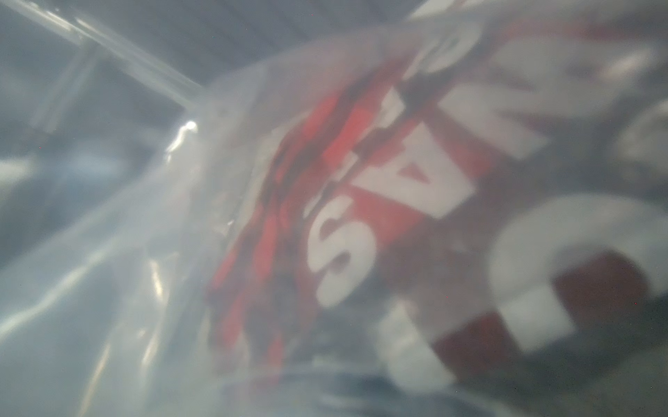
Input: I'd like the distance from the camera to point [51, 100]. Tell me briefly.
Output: Around 0.428 m.
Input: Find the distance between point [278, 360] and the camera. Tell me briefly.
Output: About 0.167 m.
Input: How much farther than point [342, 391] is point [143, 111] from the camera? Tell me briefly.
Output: Something like 0.454 m.
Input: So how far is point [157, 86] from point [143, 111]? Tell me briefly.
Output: Approximately 0.063 m.
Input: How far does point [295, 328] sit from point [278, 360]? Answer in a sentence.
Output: They're about 0.026 m apart.
